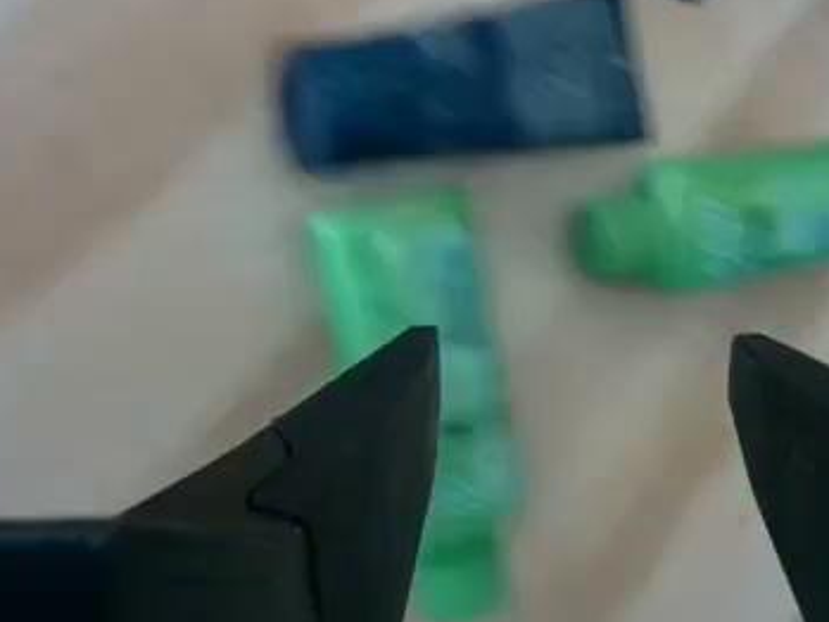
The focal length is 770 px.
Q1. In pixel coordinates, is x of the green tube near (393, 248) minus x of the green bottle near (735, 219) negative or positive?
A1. negative

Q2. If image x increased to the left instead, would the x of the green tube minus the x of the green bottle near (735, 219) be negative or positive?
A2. positive

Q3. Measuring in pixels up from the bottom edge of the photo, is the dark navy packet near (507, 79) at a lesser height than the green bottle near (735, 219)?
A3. no

